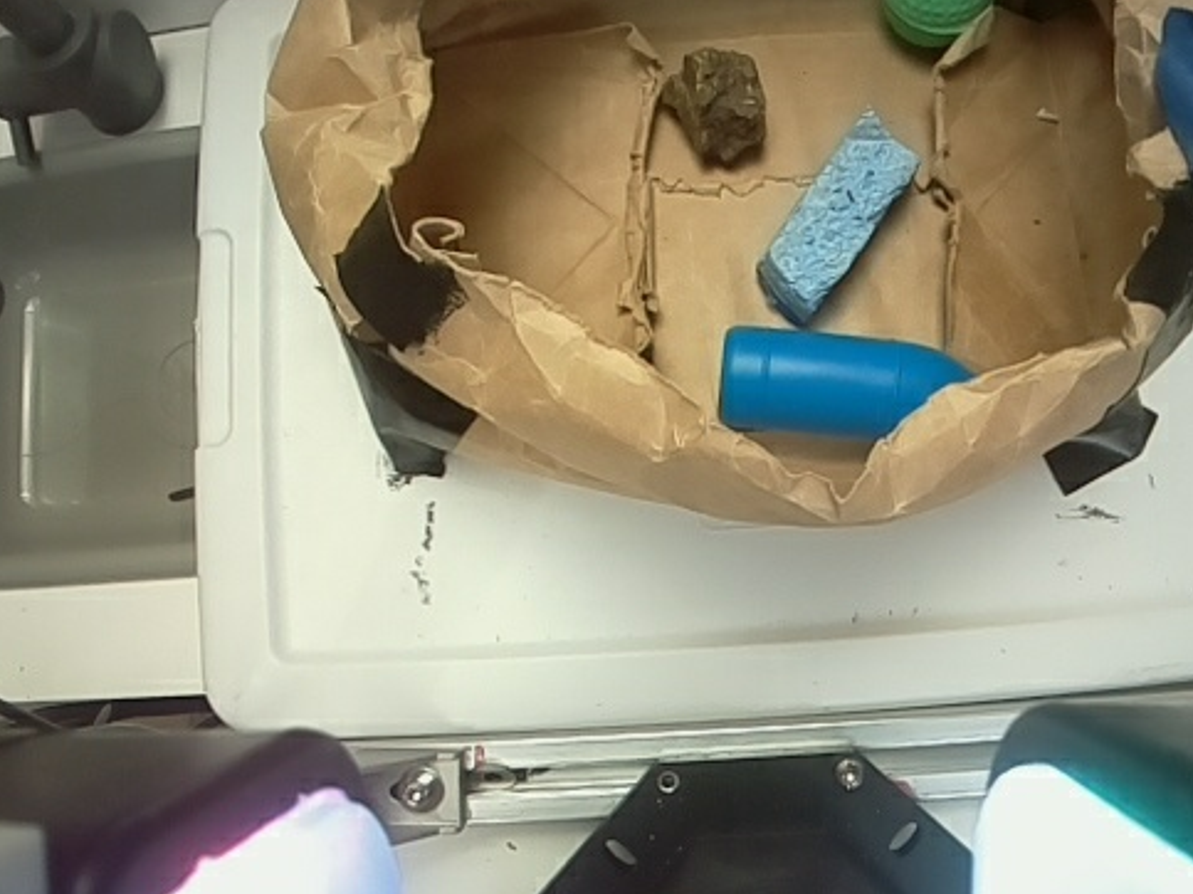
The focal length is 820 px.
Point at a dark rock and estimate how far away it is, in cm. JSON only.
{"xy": [719, 97], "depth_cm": 27.6}
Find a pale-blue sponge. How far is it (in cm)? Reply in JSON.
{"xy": [868, 174], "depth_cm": 27.2}
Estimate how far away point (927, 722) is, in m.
0.278
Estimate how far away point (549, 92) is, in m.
0.301
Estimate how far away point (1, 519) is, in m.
0.370
